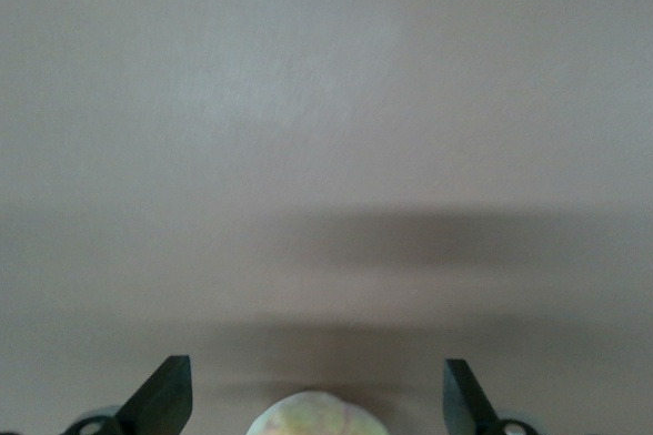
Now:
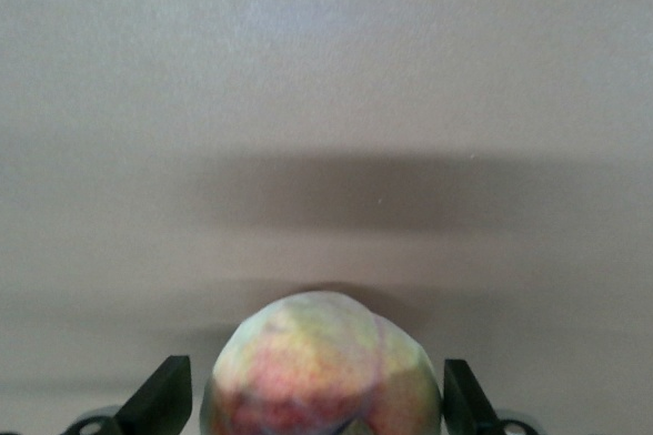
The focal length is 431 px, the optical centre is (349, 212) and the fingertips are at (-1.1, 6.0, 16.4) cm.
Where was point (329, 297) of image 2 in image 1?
[311, 397]
